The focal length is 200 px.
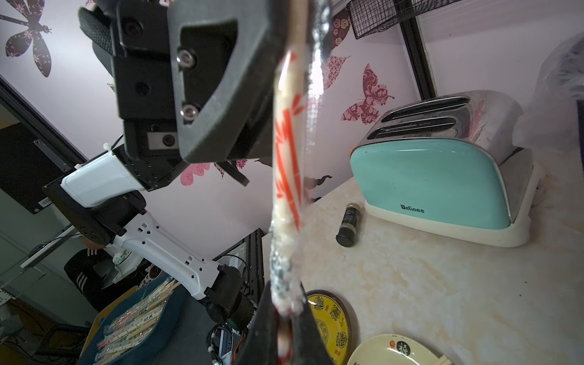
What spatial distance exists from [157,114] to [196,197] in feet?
2.16

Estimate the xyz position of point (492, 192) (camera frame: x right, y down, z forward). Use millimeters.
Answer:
(296, 22, 290)

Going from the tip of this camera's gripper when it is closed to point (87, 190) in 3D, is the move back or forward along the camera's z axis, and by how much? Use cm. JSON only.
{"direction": "forward", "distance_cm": 20.5}

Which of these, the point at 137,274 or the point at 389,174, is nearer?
the point at 389,174

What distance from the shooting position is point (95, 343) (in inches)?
26.50

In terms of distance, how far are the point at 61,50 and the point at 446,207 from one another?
36.47 inches

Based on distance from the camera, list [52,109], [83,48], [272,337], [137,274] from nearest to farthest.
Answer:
[272,337] → [83,48] → [52,109] → [137,274]

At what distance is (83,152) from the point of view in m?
0.60

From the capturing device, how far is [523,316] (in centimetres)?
26.7

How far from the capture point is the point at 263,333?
0.06 meters

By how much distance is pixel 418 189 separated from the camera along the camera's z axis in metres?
0.37

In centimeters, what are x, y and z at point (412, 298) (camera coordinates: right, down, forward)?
(21.8, 19.5, 34.7)

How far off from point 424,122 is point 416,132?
0.03 meters

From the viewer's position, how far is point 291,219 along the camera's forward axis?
6.7cm

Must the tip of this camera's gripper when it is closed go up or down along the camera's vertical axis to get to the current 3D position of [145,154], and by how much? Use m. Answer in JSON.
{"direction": "up", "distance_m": 0.061}

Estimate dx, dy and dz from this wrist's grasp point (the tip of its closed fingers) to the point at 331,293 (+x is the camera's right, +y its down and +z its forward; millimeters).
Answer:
(99, 182, 339)

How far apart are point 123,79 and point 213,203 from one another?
66.9 centimetres

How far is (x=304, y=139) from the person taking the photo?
6.2 cm

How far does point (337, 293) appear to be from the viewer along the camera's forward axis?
0.43 metres

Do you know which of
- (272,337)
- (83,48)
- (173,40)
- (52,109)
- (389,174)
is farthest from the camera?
(52,109)

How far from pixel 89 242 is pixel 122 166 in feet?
0.89

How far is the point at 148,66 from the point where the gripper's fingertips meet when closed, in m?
0.12

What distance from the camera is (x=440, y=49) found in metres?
0.57

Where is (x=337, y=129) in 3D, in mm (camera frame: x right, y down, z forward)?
(179, -149, 698)

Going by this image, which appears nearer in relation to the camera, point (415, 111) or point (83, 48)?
point (415, 111)

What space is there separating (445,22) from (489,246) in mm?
518

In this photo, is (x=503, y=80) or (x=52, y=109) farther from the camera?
(x=52, y=109)
